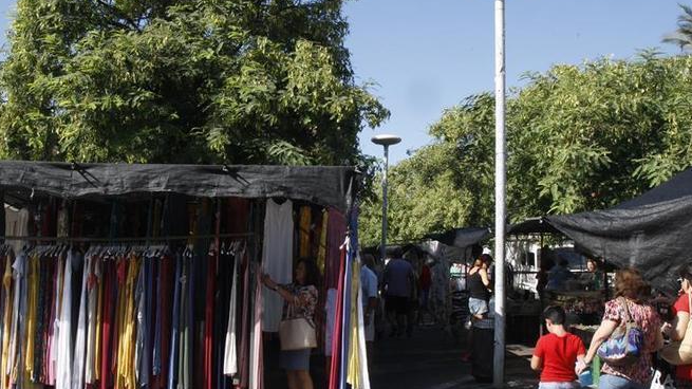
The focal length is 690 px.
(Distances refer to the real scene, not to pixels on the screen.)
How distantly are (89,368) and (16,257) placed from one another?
129 centimetres

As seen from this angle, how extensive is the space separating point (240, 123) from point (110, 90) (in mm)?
1810

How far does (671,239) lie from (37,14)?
915cm

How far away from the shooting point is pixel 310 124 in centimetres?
988

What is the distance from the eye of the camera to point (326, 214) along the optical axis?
8.59 metres

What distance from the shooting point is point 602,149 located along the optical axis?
11.6 meters

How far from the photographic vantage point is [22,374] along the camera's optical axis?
6511 mm

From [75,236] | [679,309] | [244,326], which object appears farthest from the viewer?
[75,236]

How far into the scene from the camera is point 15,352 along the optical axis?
21.3 ft

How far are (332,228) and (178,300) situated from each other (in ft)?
8.55

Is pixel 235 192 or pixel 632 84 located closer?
pixel 235 192

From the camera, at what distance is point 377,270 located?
16.5 meters

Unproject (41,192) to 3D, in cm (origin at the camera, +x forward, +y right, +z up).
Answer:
(690, -306, 2)

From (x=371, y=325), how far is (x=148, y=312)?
4812 mm

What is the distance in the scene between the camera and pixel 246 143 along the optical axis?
32.2ft

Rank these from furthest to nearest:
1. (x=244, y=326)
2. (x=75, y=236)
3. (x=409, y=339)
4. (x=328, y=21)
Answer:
(x=409, y=339) > (x=328, y=21) > (x=75, y=236) > (x=244, y=326)

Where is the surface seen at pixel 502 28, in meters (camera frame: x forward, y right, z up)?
(8.99, 2.02, 2.15)

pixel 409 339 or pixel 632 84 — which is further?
pixel 409 339

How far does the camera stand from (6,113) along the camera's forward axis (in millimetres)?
10538

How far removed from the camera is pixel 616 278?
17.7 feet

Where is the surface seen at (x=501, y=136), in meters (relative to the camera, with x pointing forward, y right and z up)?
(8.91, 1.98, 0.74)

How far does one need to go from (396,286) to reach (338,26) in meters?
5.55

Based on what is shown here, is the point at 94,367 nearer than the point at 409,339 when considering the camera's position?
Yes
